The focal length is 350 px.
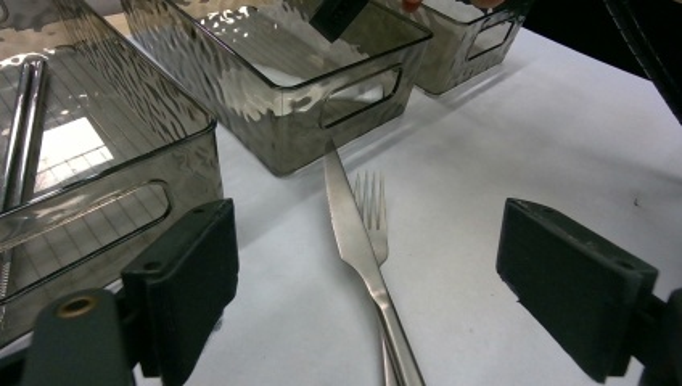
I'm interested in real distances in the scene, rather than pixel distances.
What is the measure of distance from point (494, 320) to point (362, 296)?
8.0 centimetres

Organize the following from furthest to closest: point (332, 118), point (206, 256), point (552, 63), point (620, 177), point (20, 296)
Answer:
point (552, 63), point (620, 177), point (332, 118), point (20, 296), point (206, 256)

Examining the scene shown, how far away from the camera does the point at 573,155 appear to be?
1.066 feet

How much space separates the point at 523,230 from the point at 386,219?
0.523 ft

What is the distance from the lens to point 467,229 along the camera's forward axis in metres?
0.249

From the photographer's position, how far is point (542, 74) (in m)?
0.425

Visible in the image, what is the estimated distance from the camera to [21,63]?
0.298 metres

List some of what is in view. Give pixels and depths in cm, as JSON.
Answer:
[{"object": "steel knife", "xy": [354, 234], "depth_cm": 21.2}, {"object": "fork", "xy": [370, 197], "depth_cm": 25.7}]

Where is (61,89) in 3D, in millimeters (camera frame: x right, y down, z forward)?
(-228, -85, 283)

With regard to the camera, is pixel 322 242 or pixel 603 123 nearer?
pixel 322 242

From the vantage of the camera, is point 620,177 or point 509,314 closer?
point 509,314

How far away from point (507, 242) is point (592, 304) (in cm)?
2.6

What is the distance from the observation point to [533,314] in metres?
0.085

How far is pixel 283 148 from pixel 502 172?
18.5cm

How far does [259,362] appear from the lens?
17.4 centimetres

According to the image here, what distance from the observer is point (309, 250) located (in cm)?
22.0

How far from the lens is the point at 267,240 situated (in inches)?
8.70

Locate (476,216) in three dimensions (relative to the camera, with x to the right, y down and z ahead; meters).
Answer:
(0.101, 0.017, 0.258)
